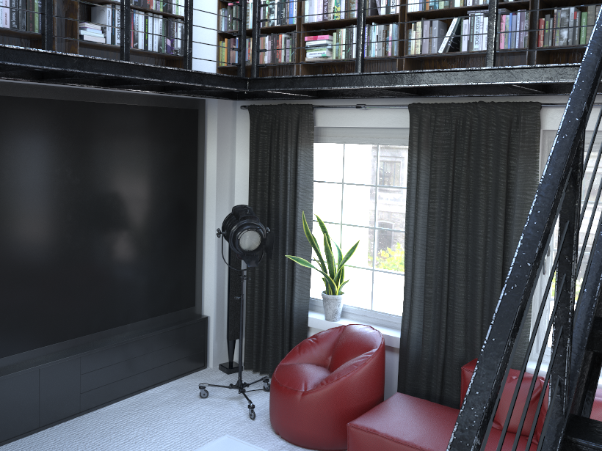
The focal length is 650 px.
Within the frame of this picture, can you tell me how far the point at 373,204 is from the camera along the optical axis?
17.4ft

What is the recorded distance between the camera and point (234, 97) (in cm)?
574

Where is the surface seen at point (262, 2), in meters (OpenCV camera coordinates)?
(-0.32, -1.83, 5.24)

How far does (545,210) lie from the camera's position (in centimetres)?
111

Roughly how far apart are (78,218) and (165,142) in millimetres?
1019

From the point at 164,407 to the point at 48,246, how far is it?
5.06ft

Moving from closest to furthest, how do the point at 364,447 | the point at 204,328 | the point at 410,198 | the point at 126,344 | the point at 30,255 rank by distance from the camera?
the point at 364,447
the point at 30,255
the point at 410,198
the point at 126,344
the point at 204,328

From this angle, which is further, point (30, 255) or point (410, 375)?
point (410, 375)

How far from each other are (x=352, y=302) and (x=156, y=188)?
74.2 inches

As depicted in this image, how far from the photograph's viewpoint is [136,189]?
517cm

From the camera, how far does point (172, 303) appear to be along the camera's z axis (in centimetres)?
564

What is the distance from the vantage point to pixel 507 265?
4.49m

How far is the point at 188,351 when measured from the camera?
5.75 meters

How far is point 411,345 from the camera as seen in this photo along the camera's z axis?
4.89m

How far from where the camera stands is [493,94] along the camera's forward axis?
14.5ft

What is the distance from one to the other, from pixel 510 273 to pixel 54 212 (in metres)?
4.11

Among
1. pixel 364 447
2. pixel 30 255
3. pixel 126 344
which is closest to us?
pixel 364 447

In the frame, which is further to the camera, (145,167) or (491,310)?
(145,167)

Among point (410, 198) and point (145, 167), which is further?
point (145, 167)

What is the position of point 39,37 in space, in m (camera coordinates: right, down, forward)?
(-1.66, -1.19, 4.02)

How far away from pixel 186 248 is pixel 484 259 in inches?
100

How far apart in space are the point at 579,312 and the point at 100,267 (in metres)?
4.12

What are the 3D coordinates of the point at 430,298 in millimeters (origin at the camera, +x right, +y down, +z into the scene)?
(937, 524, 4787)
